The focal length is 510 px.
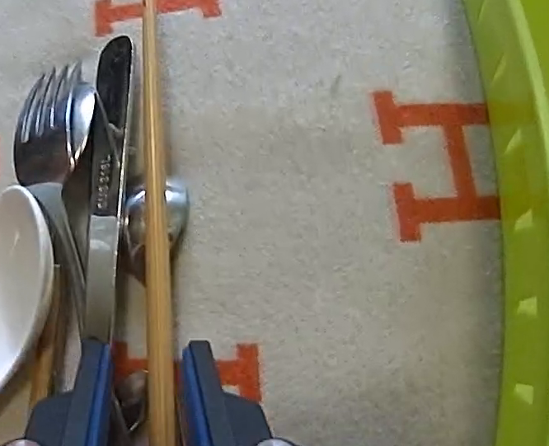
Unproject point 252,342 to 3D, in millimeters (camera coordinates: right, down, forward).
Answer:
(-5, 33, 138)

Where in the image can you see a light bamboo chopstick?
(158, 235)

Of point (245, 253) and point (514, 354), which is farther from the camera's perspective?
point (245, 253)

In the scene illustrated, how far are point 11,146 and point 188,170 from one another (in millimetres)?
67

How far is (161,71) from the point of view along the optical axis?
157 mm

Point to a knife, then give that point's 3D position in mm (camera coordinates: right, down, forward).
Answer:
[106, 169], at (-49, -16, 141)

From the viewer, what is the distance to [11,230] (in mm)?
130

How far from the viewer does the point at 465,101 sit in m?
0.145

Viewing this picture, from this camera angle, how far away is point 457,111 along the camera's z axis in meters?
0.144

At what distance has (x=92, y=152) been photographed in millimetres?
141

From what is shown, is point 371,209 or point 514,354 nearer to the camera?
point 514,354

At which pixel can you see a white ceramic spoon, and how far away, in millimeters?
(2, 316), 135 millimeters

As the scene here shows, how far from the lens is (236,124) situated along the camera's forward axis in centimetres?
15.1

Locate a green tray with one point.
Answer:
(546,85)

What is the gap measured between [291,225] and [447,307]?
0.166 feet

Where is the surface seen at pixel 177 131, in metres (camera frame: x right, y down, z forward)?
(-0.029, -0.028, 0.152)

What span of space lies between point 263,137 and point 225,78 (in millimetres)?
23

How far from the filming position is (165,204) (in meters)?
0.137

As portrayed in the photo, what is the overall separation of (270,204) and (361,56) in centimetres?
5.5

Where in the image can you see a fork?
(48, 128)

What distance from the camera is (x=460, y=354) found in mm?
132
